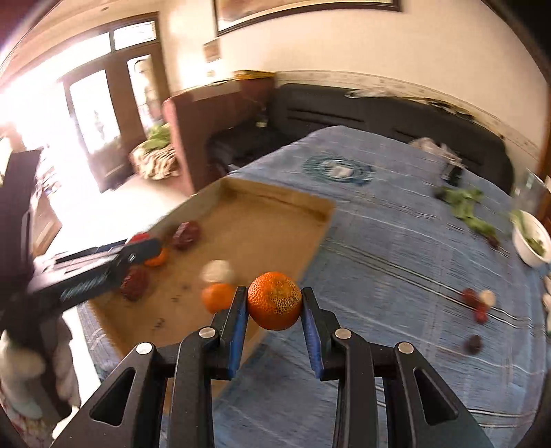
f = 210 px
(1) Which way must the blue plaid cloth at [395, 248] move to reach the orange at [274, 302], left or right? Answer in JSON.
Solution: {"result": "left"}
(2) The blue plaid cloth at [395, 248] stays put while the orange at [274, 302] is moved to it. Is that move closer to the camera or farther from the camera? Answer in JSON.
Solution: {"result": "farther"}
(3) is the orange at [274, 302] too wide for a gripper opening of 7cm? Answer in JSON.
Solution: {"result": false}
